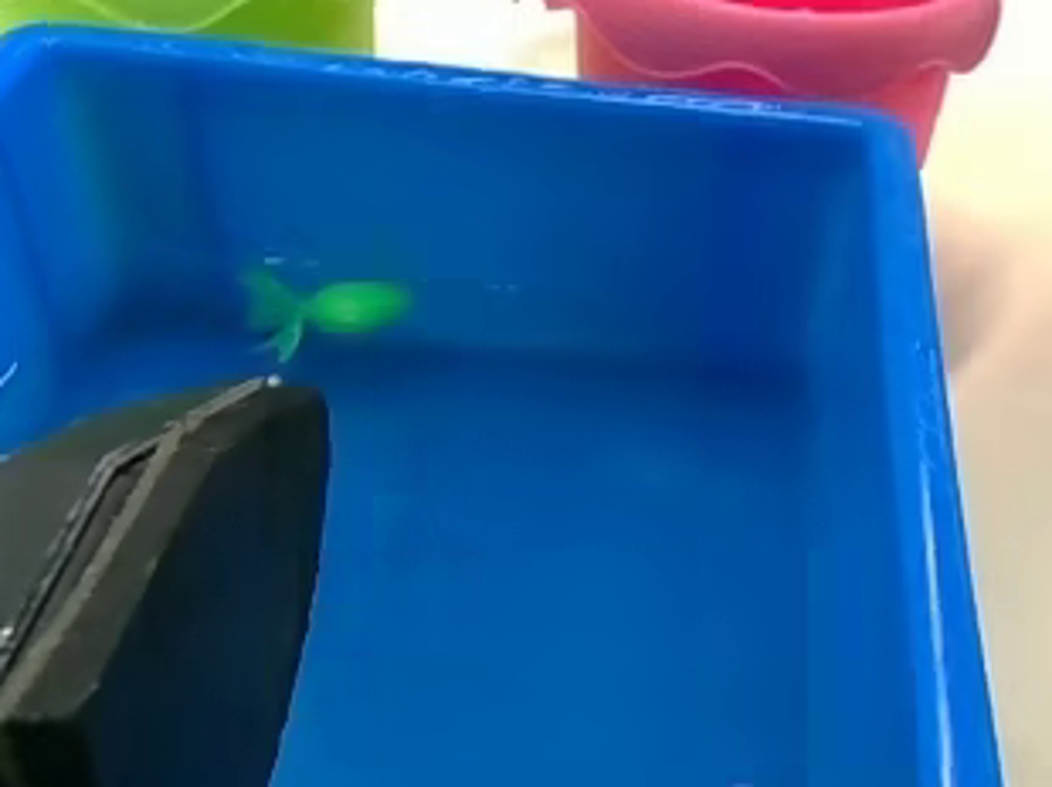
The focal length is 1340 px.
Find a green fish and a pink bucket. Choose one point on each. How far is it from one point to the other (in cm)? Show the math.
Green fish: pixel (347, 306), depth ≈ 30.4 cm
Pink bucket: pixel (748, 35), depth ≈ 29.1 cm
Gap across the image ≈ 10.8 cm
Depth gap = 30.4 - 29.1 = 1.3 cm
Distance = sqrt(gap across the image^2 + depth gap^2) = sqrt(10.8^2 + 1.3^2) = 10.9 cm
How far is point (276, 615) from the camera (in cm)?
8.5
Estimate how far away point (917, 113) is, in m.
0.314
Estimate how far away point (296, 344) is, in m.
0.303
